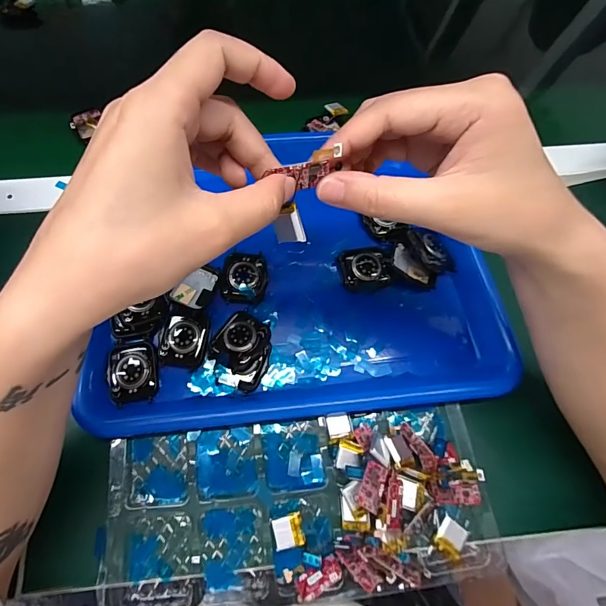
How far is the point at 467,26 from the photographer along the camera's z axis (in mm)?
1633

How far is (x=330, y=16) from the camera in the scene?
654 millimetres

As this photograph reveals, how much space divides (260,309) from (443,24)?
193.6 cm

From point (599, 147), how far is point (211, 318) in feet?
1.42

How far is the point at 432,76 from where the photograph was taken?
1.96m

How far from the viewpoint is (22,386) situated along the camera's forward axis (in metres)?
0.14

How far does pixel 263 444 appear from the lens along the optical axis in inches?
12.16

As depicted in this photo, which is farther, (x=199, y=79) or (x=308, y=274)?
(x=308, y=274)

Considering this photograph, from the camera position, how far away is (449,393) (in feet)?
1.08

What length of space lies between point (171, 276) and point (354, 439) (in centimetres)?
22.4

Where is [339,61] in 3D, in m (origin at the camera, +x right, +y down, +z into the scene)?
(0.071, -0.496, 0.733)

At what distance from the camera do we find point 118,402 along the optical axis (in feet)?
0.92

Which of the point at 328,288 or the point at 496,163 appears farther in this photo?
the point at 328,288

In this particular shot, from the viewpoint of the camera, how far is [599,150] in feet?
1.41

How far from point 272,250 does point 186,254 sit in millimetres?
208

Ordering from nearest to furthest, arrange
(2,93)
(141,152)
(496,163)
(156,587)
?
(141,152)
(496,163)
(156,587)
(2,93)

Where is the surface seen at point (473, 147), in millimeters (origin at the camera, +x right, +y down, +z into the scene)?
(71, -69, 170)

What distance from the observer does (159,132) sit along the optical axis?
0.378 feet

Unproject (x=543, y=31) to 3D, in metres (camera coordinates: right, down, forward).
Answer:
(0.633, -0.737, 1.039)

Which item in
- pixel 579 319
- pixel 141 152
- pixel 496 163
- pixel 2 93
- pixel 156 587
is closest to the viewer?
pixel 141 152

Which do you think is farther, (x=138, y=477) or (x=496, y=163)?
(x=138, y=477)

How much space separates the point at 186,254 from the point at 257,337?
0.17m

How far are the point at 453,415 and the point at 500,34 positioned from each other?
1979 millimetres
